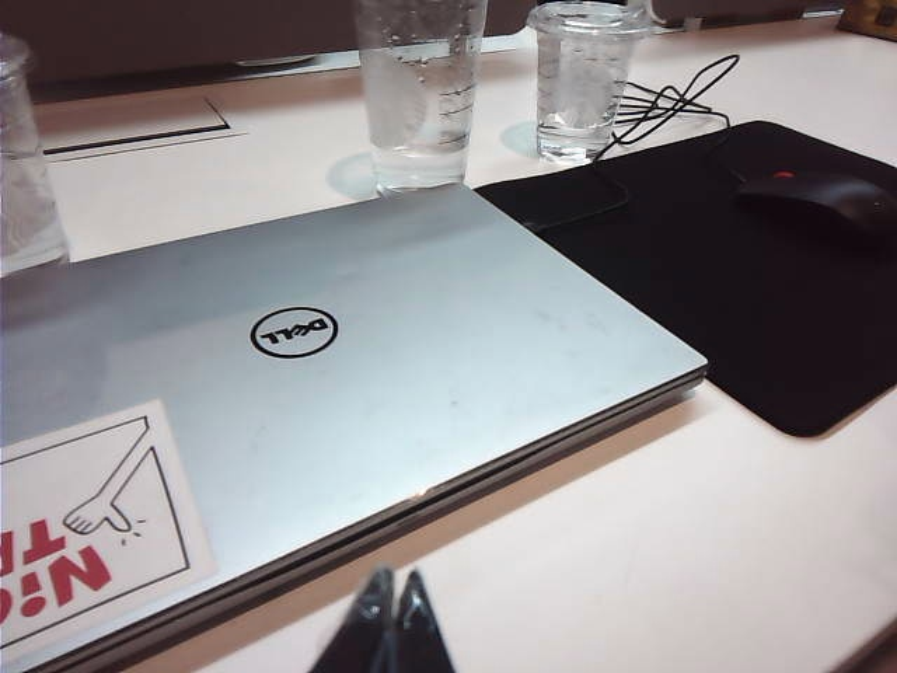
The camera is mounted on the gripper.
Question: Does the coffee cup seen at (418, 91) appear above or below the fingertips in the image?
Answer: Above

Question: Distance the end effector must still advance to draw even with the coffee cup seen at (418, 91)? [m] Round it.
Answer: 0.37 m

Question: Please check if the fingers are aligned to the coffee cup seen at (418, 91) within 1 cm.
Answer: No

